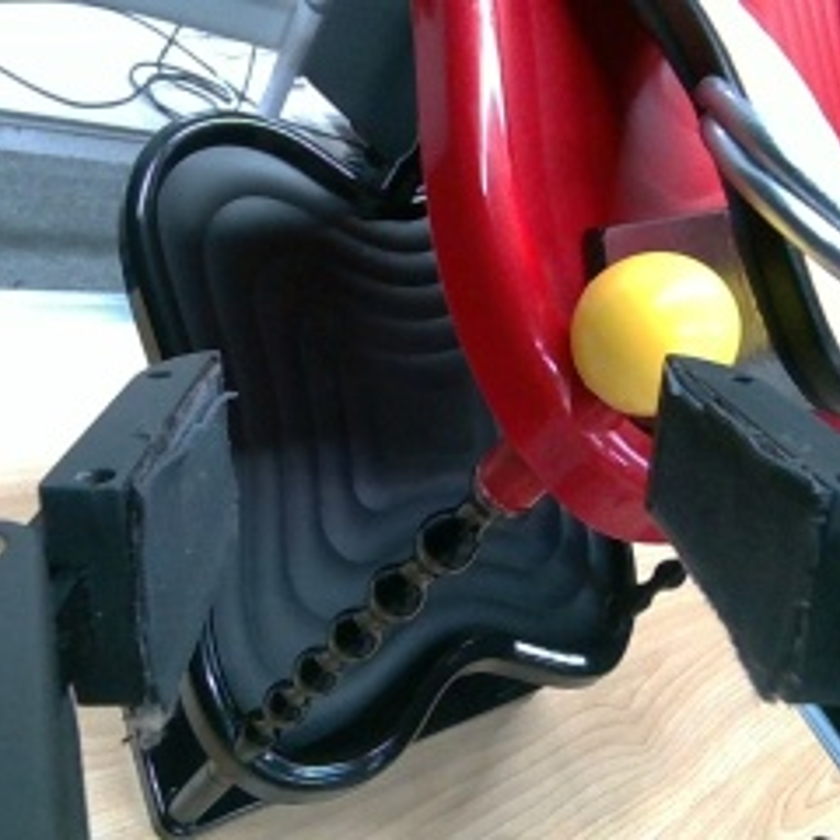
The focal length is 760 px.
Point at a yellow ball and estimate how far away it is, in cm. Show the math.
Pixel: (656, 309)
Opposite edges: (582, 373), (718, 281)
Size in pixels = sqrt((718 - 582)^2 + (373 - 281)^2) = 164 px
Actual size ≈ 3.0 cm
Distance = focal length * actual size / size in pixels = 760 * 3.0 / 164 = 13.9 cm
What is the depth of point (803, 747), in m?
0.611
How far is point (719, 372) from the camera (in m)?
0.097
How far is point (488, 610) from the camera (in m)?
0.398
